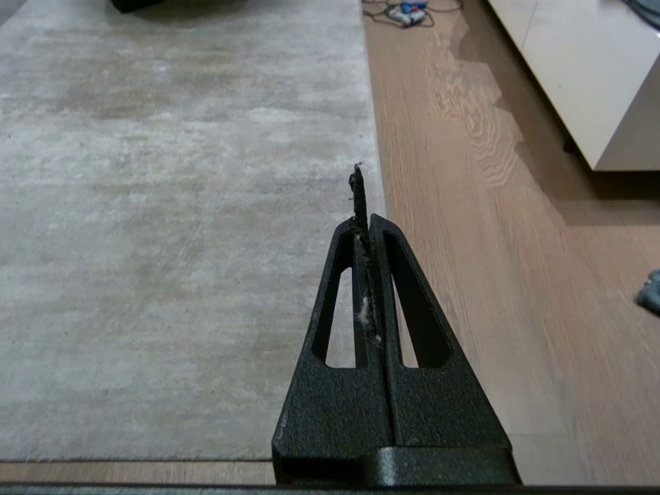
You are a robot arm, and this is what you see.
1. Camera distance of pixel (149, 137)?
approximately 126.4 centimetres
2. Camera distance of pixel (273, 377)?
approximately 79.6 centimetres
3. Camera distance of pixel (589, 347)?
approximately 83.9 centimetres
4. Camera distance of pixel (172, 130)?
approximately 128.4 centimetres
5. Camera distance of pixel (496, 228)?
approximately 104.2 centimetres
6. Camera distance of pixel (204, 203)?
approximately 109.0 centimetres
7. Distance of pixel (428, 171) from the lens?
approximately 117.7 centimetres
